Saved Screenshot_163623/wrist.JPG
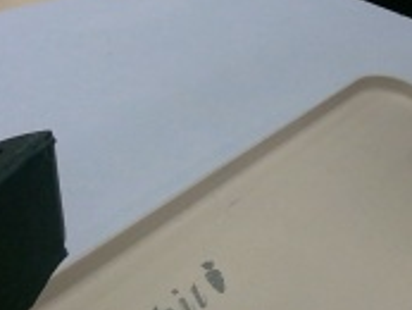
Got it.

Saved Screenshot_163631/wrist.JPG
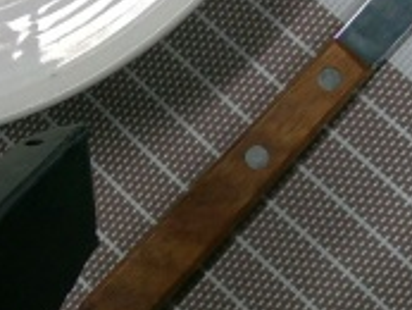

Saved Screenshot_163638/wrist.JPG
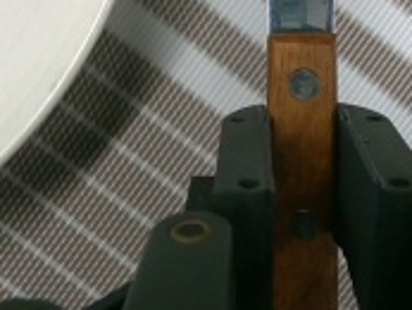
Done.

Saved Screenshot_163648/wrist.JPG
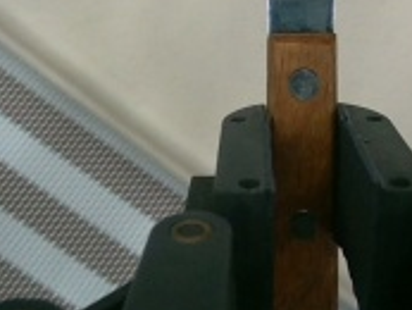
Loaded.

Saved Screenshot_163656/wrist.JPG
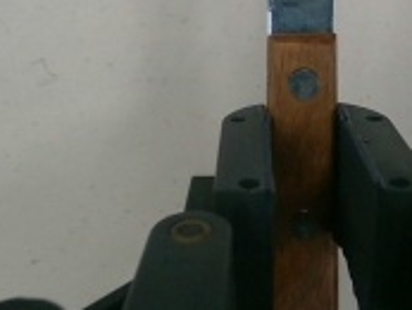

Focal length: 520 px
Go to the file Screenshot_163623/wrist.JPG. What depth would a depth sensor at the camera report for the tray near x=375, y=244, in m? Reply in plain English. The depth is 0.291 meters.
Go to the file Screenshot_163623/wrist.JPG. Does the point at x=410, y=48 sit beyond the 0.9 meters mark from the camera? No.
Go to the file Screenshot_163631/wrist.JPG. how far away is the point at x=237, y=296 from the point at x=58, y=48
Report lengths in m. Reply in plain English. 0.079 meters or so.
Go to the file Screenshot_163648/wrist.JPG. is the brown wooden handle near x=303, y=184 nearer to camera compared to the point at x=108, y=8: Yes.
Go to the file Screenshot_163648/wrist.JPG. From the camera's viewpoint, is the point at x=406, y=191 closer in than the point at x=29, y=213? Yes.
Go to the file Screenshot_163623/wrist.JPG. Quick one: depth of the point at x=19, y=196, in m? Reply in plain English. Depth: 0.079 meters.
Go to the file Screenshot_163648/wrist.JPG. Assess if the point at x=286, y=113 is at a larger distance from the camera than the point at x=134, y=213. No.
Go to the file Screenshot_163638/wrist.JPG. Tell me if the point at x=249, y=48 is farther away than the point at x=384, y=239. Yes.
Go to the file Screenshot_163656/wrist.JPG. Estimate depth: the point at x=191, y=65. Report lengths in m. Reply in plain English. Around 0.134 meters.
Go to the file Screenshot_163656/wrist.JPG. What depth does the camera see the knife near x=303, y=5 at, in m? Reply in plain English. 0.090 meters, roughly.
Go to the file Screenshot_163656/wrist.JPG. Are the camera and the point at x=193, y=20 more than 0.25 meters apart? No.
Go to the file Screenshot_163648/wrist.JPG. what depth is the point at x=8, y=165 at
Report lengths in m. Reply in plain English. Roughly 0.168 meters from the viewpoint.
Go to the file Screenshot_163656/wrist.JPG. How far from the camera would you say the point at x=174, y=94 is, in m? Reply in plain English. Approximately 0.134 meters.
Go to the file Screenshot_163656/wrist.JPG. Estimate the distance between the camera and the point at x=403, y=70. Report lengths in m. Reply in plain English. Approximately 0.143 meters.
